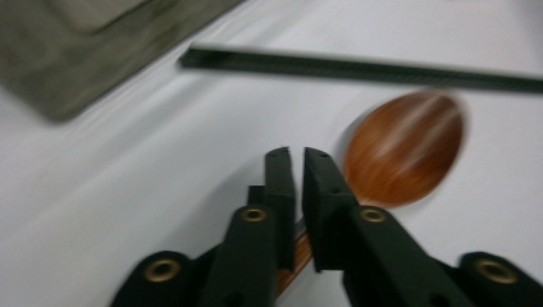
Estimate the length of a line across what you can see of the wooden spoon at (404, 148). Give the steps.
True size ≈ 4.3 cm
Edges: (383, 105), (427, 194)
Apparent size = √((427 - 383)² + (194 - 105)²) = 99 px
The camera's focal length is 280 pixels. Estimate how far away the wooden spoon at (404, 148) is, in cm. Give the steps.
Distance from the camera = focal length · true size / apparent size = 280 · 4.3 / 99 = 12.2 cm
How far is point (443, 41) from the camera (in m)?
0.17
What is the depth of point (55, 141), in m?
0.13
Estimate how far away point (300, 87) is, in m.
0.15
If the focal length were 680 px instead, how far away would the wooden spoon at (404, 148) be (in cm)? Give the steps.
Distance from the camera = focal length · true size / apparent size = 680 · 4.3 / 99 = 29.5 cm
